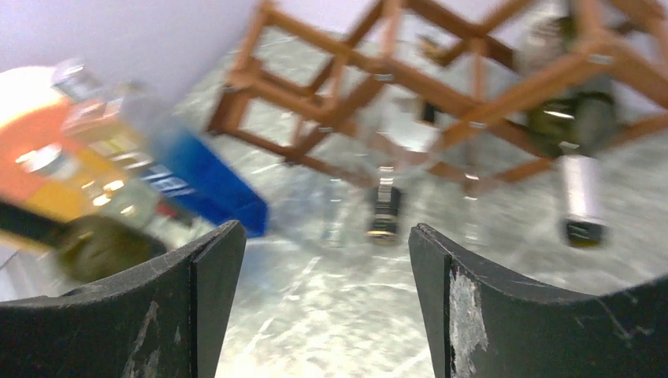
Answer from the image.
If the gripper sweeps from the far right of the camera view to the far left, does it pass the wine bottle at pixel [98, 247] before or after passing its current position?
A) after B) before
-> A)
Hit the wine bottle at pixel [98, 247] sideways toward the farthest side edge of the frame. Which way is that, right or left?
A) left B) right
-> B)
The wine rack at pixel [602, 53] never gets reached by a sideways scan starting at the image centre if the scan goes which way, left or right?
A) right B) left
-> B)
